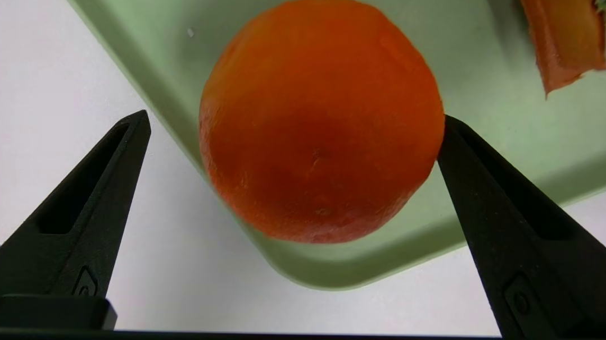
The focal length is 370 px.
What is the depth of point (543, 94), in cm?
14.2
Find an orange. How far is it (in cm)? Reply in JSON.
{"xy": [322, 109], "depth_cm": 8.3}
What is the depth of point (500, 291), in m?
0.08
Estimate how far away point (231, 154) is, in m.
0.09
